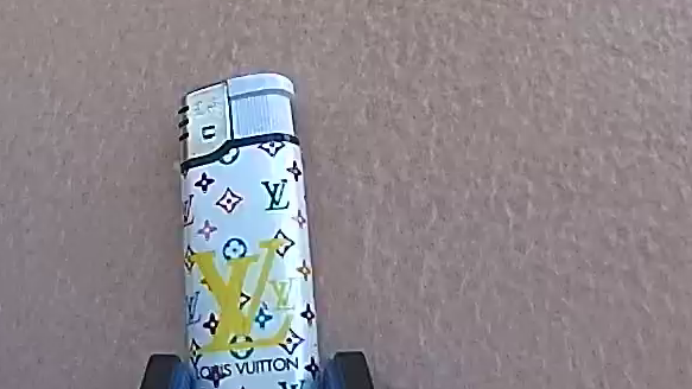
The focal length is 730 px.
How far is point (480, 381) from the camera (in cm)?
12.2
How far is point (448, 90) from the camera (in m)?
0.14
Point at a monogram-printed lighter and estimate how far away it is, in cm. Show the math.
Pixel: (247, 229)
Endpoints: (185, 303), (312, 295)
Apparent size = sqrt((312 - 185)^2 + (303 - 295)^2) = 127 px
Real size ≈ 2.2 cm
Depth = focal length * real size / apparent size = 730 * 2.2 / 127 = 12.6 cm
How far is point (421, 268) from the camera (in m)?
0.13
